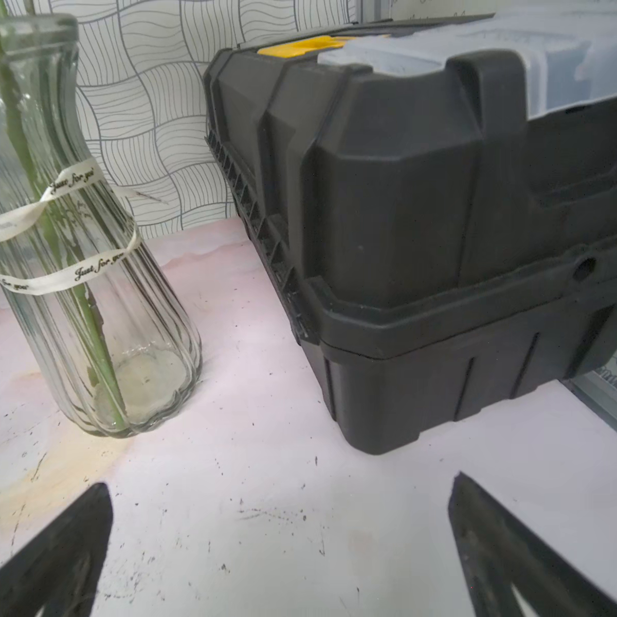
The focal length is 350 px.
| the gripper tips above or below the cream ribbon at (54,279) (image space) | below |
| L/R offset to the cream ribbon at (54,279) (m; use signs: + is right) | -0.11 |
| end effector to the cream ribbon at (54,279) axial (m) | 0.09 |
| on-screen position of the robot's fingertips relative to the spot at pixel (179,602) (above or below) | above |
